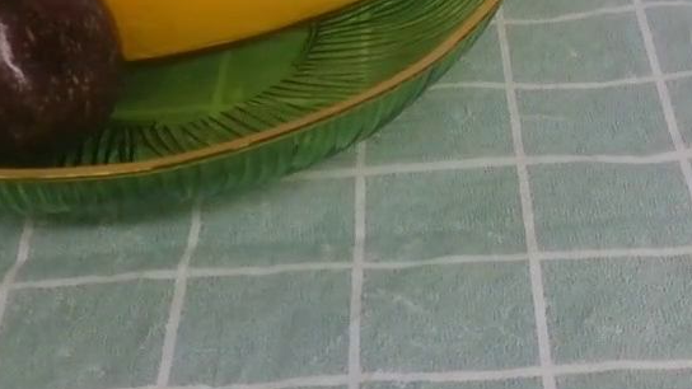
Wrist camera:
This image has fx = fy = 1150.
Comparing pixel column 136, row 293 and pixel column 249, row 27, the smaller distance from the camera belongs to pixel column 136, row 293.
Comparing pixel column 550, row 310 and pixel column 186, row 101, the smaller distance from the camera belongs to pixel column 550, row 310.
Comparing pixel column 581, row 380 and pixel column 461, row 220, the smaller distance from the camera belongs to pixel column 581, row 380.
